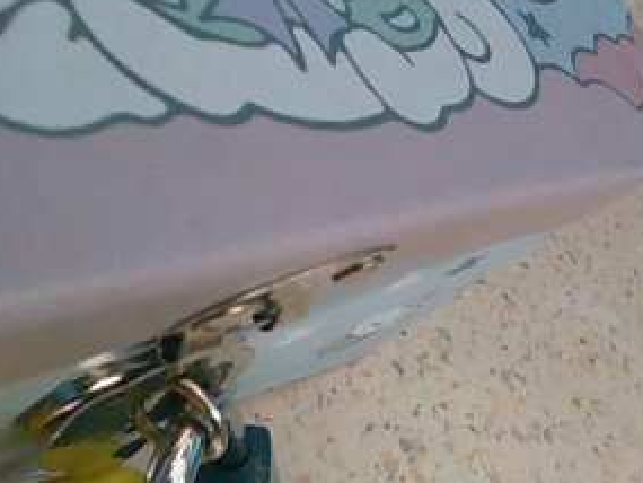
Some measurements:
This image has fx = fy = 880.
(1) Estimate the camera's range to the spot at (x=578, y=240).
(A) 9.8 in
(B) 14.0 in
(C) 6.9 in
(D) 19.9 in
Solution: A
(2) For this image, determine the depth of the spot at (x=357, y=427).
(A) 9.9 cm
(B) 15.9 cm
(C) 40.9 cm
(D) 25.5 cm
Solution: B
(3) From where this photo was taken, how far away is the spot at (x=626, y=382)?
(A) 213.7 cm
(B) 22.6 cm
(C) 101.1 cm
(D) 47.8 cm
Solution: B
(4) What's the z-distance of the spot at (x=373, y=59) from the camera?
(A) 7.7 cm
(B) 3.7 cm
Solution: A
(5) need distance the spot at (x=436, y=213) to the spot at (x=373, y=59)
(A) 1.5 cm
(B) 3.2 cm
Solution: A
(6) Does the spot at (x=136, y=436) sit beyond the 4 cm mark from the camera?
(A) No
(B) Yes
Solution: B
